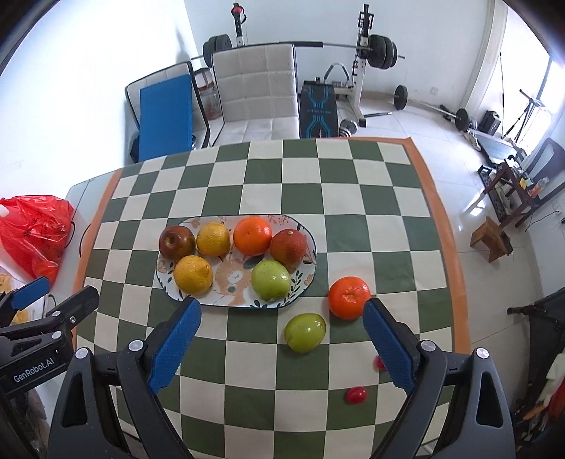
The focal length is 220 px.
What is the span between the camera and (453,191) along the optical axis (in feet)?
4.09

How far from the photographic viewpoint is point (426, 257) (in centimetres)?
33.6

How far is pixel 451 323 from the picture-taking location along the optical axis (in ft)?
0.91

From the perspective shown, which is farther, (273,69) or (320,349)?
(273,69)

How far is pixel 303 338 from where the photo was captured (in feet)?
0.85

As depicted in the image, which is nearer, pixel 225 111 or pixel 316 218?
pixel 316 218

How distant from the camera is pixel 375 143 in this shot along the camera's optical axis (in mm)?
467

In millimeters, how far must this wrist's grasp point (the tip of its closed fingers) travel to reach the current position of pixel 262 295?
166

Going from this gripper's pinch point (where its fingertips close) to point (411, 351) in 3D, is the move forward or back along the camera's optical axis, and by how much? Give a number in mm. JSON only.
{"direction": "back", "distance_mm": 65}

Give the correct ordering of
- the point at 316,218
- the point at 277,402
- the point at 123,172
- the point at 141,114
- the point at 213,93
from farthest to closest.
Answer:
the point at 213,93 > the point at 141,114 > the point at 123,172 > the point at 316,218 > the point at 277,402

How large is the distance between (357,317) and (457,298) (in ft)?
0.72

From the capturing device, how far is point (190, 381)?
273mm

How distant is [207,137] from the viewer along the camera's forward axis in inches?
39.96

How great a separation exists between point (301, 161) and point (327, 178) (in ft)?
0.24

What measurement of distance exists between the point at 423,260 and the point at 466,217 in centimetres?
137.3

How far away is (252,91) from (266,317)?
101.1 cm

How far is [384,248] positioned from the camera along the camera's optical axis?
0.35 metres

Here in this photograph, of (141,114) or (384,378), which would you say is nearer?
(384,378)

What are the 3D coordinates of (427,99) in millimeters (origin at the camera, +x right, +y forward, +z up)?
(1666, 1650, 1593)

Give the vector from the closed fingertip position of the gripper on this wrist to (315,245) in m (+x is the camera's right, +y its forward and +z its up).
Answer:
(0.052, 0.203, 0.027)

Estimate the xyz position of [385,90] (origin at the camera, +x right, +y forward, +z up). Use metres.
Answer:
(1.112, 1.707, 1.579)

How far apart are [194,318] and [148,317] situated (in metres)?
0.31

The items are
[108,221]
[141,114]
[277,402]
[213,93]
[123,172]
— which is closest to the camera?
[277,402]

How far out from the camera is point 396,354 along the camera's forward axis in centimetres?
7.0

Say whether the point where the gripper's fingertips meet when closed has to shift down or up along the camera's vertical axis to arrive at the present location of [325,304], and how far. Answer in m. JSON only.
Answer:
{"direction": "down", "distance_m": 0.063}

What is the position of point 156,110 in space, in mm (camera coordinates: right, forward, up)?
(-588, 776, 612)

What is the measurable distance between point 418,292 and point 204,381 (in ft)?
1.25
